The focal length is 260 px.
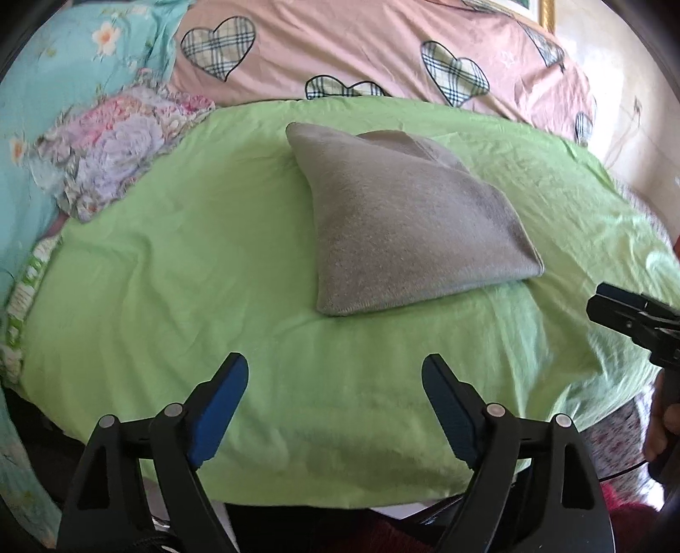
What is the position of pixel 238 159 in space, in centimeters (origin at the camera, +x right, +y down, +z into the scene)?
(-15.6, -20.6, 37.0)

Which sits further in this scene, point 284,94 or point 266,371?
point 284,94

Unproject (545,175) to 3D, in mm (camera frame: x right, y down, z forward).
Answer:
(442, -233, 382)

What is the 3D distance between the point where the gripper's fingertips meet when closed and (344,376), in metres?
0.044

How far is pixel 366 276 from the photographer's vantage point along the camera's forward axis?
7.30 inches

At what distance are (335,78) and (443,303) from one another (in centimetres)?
58.5

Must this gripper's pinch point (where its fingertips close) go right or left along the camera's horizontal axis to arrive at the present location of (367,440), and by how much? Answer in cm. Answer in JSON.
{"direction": "right", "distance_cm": 2.1}

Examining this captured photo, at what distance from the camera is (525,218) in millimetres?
295

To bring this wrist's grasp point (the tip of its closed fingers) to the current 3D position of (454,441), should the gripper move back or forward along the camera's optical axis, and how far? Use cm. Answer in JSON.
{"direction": "back", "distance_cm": 5.9}

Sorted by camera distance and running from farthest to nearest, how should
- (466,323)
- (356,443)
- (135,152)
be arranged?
(135,152) → (466,323) → (356,443)

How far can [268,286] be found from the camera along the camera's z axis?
208 mm

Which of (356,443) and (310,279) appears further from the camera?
(310,279)

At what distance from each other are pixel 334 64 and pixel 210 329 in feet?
2.029

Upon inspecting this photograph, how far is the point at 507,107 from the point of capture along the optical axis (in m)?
0.484

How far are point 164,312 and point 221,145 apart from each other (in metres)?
0.362

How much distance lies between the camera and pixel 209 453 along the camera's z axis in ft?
0.212

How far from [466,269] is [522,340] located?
85 millimetres

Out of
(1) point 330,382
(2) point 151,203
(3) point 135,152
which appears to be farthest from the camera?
(3) point 135,152

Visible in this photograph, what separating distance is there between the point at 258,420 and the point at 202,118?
0.655m

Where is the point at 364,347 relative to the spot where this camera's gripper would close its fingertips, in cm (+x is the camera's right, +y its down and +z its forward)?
(2.1, 0.7, 4.8)

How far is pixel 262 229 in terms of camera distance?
257 mm

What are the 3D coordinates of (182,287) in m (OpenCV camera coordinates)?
(-0.135, 0.001, 0.205)

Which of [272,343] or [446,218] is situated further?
[446,218]

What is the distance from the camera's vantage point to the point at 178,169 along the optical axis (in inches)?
14.48

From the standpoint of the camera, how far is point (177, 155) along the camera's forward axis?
40.4cm

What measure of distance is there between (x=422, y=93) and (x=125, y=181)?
2.283ft

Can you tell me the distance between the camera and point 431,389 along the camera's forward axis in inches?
3.90
